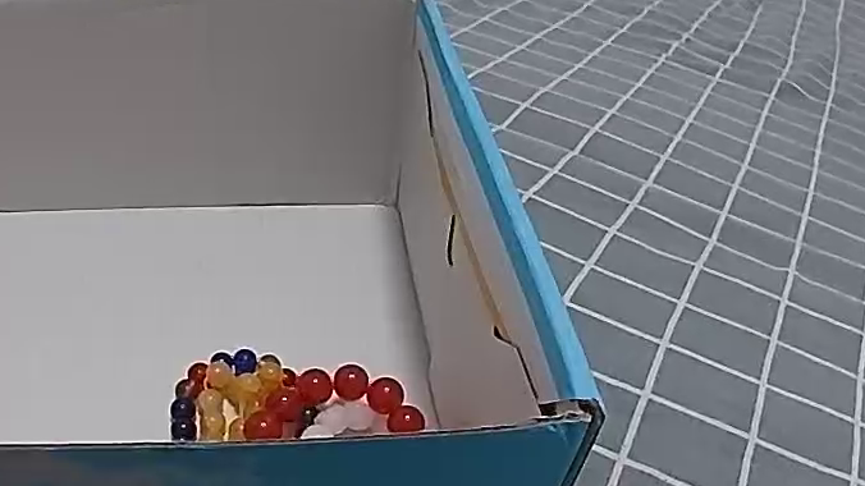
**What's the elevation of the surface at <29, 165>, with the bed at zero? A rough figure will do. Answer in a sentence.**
It's 41 mm up.

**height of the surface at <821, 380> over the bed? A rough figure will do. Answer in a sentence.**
It's 0 mm up.

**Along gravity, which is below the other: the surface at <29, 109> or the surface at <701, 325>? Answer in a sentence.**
The surface at <701, 325> is lower.

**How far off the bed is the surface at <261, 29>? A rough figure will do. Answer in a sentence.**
It's 106 mm up.

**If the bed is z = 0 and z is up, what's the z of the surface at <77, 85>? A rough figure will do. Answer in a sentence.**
Its height is 83 mm.

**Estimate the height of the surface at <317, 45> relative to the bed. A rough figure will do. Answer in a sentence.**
Its height is 98 mm.

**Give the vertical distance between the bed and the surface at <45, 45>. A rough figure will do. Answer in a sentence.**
Its height is 105 mm.

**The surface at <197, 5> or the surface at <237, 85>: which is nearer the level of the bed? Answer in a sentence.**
The surface at <237, 85> is lower.

